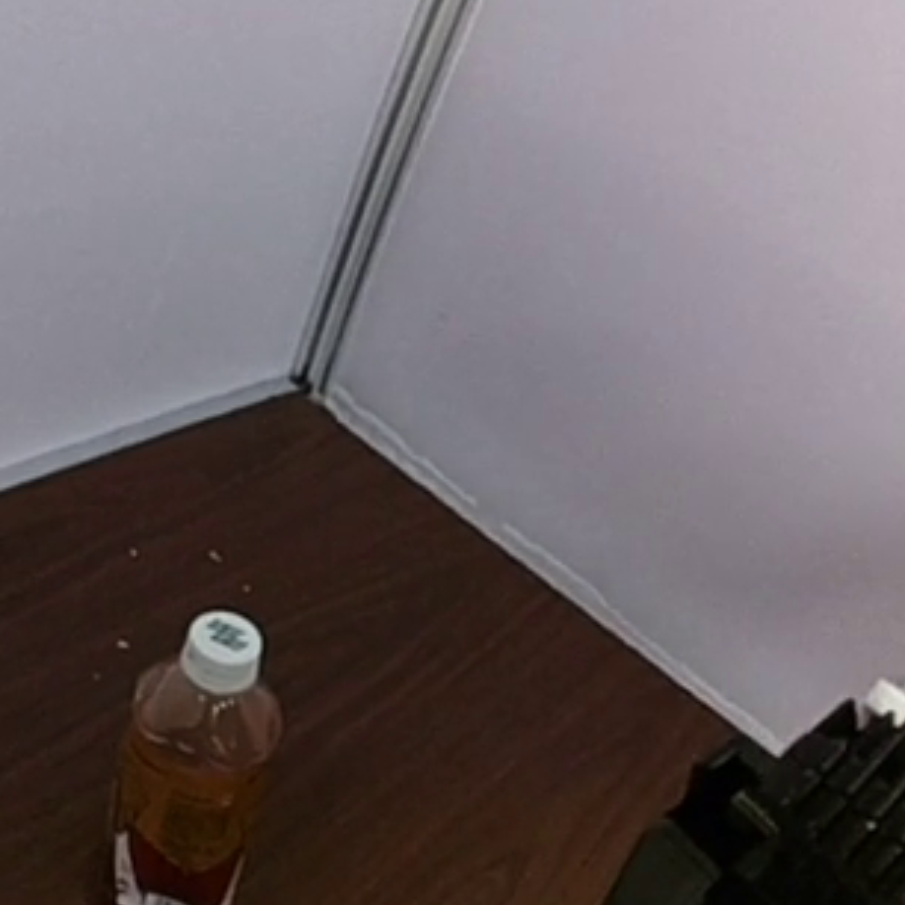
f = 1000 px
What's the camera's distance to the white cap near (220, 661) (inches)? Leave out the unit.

14.5

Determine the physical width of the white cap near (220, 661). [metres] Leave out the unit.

0.030

